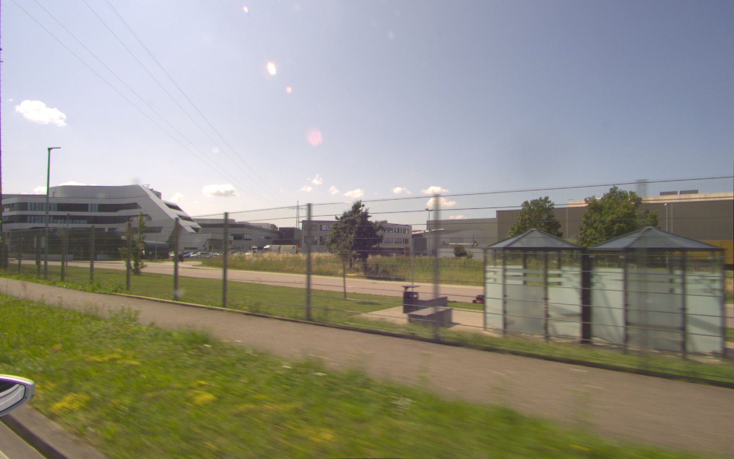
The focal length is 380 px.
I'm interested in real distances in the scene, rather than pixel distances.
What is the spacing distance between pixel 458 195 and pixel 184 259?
23.1 feet

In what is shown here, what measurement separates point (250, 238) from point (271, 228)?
26.8 inches

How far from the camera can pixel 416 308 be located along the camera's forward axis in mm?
13847

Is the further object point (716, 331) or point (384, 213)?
point (716, 331)

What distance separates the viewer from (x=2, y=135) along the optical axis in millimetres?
47562

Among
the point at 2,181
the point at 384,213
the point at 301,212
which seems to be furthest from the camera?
the point at 2,181

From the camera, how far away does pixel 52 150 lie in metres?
22.9

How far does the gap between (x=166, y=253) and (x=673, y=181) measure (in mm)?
10319

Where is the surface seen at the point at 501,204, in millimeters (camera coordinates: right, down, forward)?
(1858, -423, 5199)

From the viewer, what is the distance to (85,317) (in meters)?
6.54

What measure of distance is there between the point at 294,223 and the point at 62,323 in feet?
13.5

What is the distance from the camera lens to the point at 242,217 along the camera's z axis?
8.03 meters

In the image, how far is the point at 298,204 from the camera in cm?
709

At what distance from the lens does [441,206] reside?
220 inches

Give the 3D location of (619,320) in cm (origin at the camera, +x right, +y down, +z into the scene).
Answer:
(593, 190, 884)

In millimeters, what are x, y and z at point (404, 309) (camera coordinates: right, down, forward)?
(1483, 2816, 15123)

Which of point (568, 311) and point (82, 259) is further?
point (82, 259)

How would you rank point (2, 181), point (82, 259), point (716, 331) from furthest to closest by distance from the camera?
point (2, 181) → point (82, 259) → point (716, 331)

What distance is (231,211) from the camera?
330 inches

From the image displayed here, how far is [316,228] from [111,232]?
27.9ft

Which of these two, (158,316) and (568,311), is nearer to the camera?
(158,316)

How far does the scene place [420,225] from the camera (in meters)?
5.72

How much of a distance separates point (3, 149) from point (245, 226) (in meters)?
60.0
